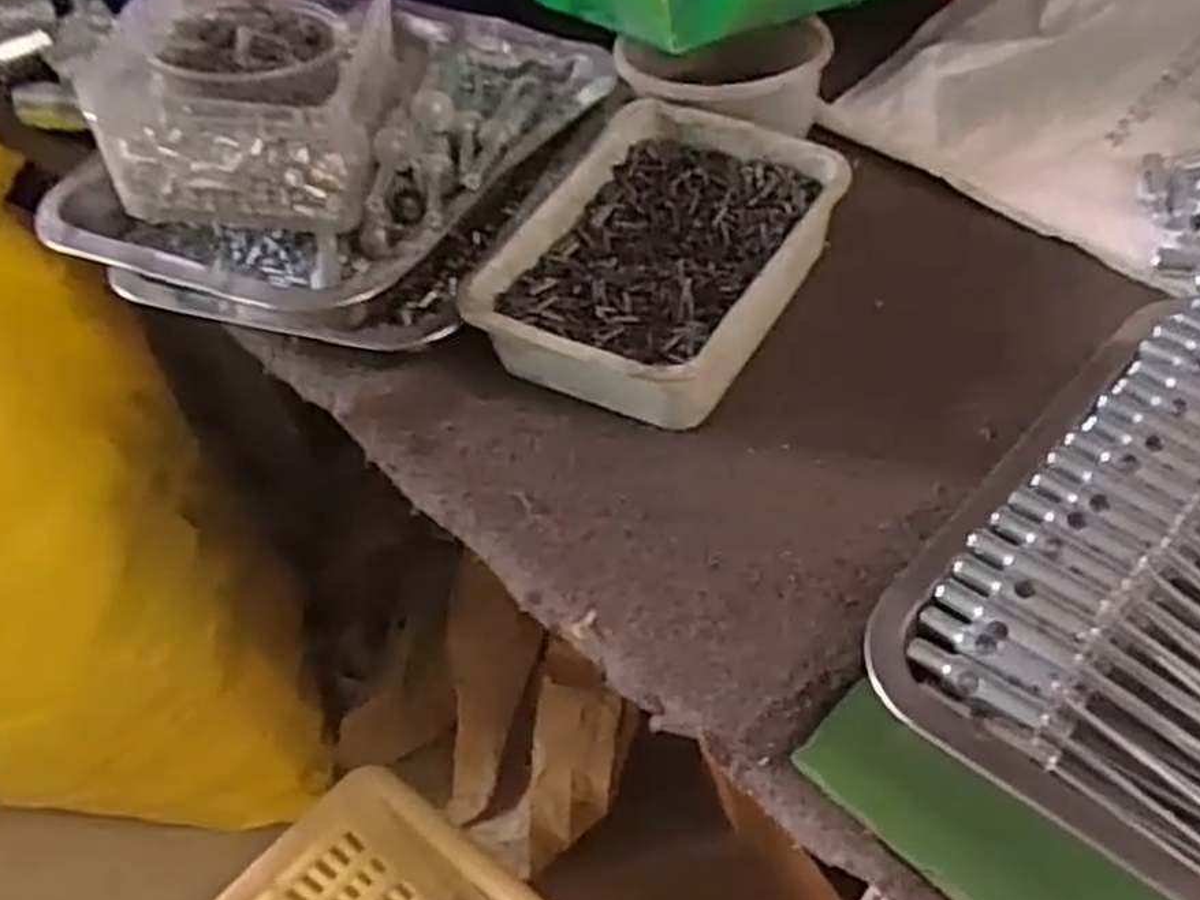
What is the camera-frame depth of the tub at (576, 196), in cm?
47.6
